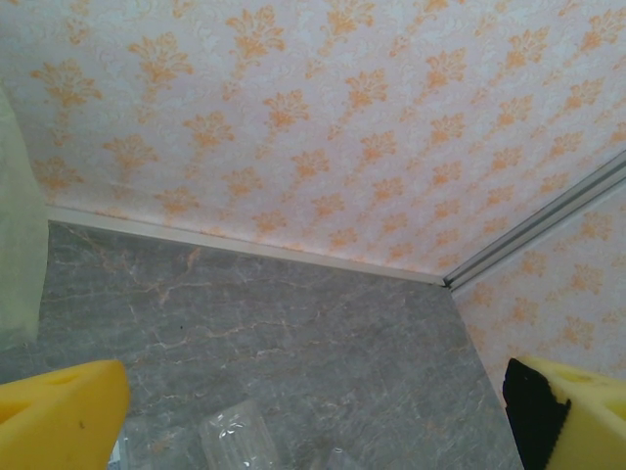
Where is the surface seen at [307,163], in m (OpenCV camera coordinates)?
(-0.001, -0.098, 0.520)

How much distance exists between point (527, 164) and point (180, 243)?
549 mm

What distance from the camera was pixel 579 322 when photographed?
26.09 inches

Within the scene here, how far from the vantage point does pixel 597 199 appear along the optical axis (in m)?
0.663

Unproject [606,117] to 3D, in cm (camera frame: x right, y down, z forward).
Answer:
(43.7, -17.4, 55.7)

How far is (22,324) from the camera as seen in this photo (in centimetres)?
15.5

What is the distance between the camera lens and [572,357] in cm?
66.2

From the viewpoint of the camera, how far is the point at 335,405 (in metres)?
0.505

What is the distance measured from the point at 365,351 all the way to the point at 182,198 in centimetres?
35.1

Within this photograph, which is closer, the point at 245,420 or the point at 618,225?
the point at 245,420

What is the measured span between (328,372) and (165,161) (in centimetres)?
35.0

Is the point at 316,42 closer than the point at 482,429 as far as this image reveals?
Yes

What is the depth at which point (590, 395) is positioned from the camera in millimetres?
69

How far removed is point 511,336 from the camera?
75.8 cm

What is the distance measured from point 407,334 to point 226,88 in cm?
48.9

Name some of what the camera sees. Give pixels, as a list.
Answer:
- clear bottle (238,439)

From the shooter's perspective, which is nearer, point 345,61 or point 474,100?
point 345,61

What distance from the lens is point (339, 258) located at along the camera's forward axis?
0.711 meters
